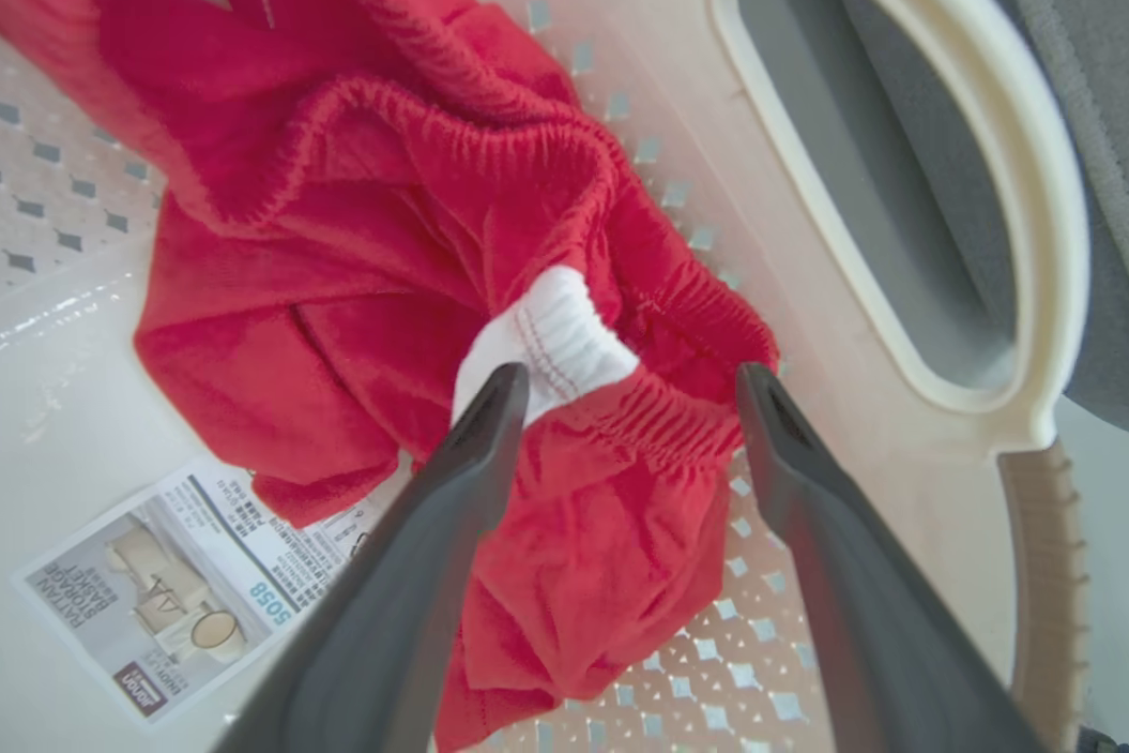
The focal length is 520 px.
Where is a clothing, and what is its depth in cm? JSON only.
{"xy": [380, 260], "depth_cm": 13.1}
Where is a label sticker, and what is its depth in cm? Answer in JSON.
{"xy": [177, 592], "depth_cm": 13.8}
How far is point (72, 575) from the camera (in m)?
0.129
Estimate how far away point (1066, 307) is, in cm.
8.1
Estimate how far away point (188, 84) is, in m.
0.079
